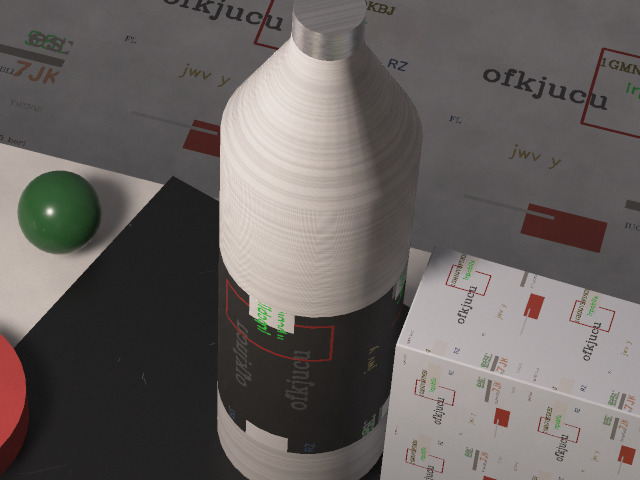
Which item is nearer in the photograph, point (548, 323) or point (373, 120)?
point (373, 120)

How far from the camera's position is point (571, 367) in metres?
1.026

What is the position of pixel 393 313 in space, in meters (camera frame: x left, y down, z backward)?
(-0.034, 0.034, -1.076)

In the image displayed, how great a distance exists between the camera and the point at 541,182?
2327mm

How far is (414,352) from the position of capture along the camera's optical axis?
1.030 m

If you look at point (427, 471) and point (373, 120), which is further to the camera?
point (427, 471)

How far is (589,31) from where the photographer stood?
245.4cm

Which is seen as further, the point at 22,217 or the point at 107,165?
the point at 107,165

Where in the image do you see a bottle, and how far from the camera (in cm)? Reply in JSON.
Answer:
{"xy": [313, 251], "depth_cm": 100.4}

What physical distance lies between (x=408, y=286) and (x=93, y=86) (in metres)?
1.176

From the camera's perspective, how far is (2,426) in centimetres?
115.6

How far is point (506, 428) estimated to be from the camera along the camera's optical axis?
105.2cm

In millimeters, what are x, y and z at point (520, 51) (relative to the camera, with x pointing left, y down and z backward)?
(-210, -197, -2433)

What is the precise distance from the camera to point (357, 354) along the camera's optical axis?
107.6cm

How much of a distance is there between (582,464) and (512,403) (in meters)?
0.048

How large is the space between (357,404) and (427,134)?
1.264 metres

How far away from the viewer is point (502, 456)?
107.1cm

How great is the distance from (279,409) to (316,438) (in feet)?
0.094
